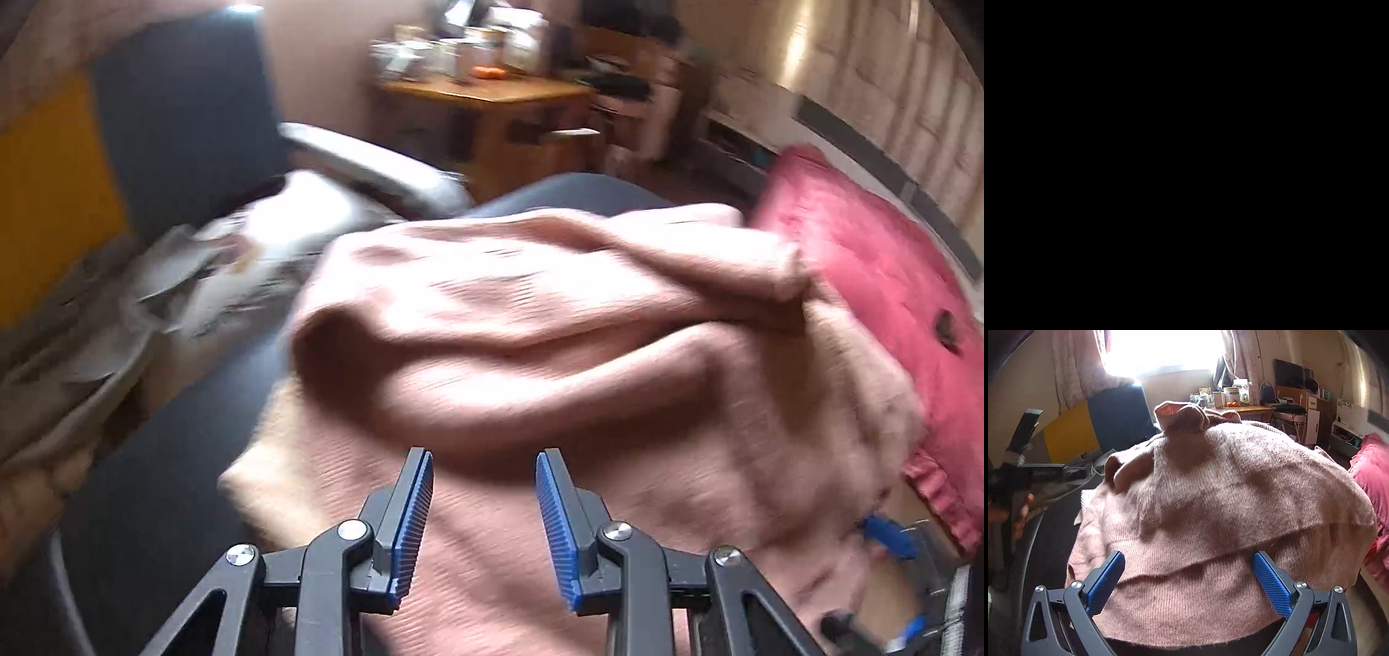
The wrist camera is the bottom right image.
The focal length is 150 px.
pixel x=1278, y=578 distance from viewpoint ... 7 centimetres
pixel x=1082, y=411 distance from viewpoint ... 74 centimetres
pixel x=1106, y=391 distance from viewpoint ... 76 centimetres
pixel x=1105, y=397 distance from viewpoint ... 78 centimetres
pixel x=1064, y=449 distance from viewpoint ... 77 centimetres
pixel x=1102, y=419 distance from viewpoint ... 82 centimetres
